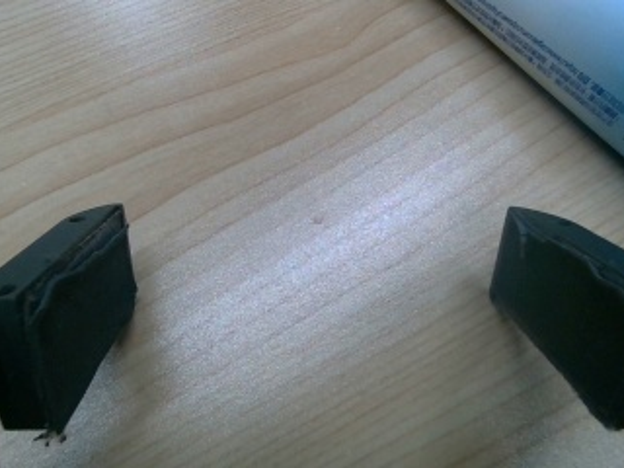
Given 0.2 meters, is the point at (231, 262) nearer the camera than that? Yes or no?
Yes
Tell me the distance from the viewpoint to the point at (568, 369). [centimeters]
It's about 7.6 centimeters away.
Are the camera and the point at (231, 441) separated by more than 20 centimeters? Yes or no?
No
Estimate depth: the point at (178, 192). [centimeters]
Depth: 11.2 centimeters.
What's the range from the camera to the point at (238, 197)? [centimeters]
The point at (238, 197) sits about 11.3 centimeters away.
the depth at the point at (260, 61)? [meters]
Looks like 0.132 meters.
